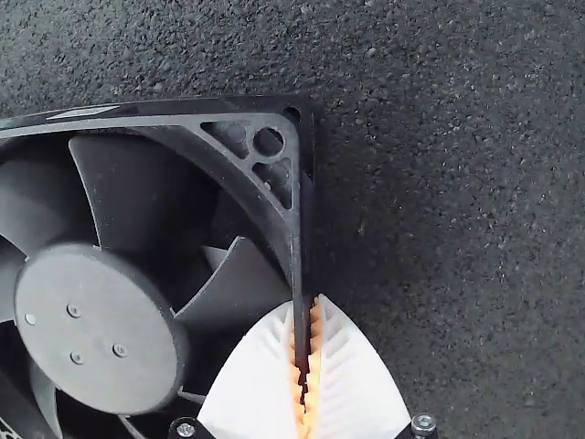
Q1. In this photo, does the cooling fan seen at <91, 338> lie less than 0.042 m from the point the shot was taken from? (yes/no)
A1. No.

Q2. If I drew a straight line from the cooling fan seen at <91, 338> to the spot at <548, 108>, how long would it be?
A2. Around 0.113 m.

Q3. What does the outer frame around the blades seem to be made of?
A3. The frame seems to be made of black plastic.

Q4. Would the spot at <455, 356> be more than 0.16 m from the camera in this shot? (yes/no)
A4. No.

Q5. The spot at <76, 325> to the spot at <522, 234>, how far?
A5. Around 0.103 m.

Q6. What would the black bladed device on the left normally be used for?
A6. It is normally used to move air, usually to cool electronics or other equipment.

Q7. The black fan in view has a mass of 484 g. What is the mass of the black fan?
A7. The black fan has a mass of 484 g.

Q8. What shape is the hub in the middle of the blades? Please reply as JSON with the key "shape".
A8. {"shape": "round"}

